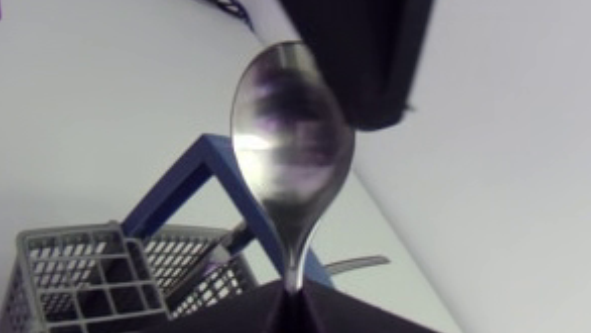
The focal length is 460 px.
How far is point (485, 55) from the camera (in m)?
0.67
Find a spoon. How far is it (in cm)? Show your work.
Pixel: (291, 134)
Opposite edges: (247, 183), (353, 143)
Apparent size = √((353 − 247)² + (183 − 143)²) = 113 px
Actual size ≈ 2.7 cm
Distance from the camera = focal length × actual size / apparent size = 460 × 2.7 / 113 = 11.0 cm
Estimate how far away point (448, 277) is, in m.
0.71
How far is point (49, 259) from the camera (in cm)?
20.0
